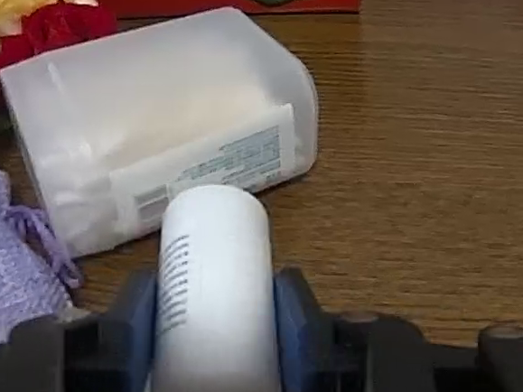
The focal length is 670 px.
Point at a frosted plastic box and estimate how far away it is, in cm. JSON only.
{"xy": [131, 118], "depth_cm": 18.5}
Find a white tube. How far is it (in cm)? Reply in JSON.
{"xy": [216, 351], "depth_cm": 11.8}
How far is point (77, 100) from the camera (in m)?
0.192
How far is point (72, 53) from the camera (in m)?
0.209
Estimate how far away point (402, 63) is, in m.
0.270
